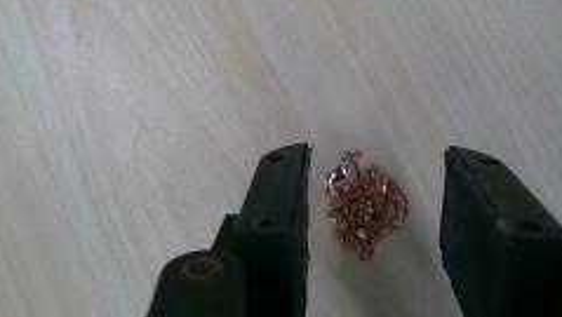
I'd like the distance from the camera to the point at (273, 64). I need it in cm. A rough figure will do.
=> Roughly 13 cm from the viewpoint.
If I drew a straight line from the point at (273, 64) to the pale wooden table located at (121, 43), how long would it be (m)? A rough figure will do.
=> That's roughly 0.04 m.
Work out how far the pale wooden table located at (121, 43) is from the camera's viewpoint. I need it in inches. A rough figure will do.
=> Somewhere near 5 in.
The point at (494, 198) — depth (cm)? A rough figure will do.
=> The point at (494, 198) sits about 7 cm away.
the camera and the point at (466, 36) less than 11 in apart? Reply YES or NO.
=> YES
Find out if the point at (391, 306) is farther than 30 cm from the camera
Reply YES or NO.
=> NO
